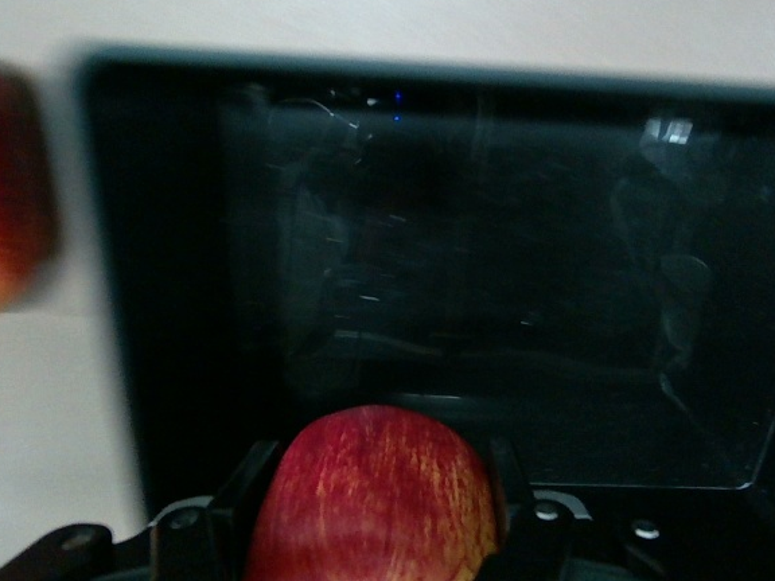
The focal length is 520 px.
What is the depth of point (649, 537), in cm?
10.1
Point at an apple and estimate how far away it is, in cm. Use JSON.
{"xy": [378, 495], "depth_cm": 11.6}
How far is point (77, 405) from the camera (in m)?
0.291
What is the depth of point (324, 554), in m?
0.103
